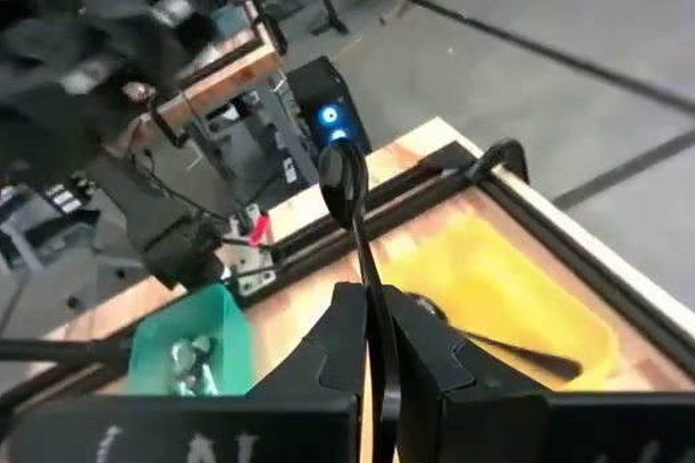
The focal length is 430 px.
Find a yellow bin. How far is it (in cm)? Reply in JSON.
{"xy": [501, 298], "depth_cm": 42.1}
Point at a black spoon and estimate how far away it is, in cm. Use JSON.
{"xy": [561, 367], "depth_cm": 34.9}
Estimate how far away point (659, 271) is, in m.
1.207
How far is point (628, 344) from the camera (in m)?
0.343
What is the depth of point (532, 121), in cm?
192.1
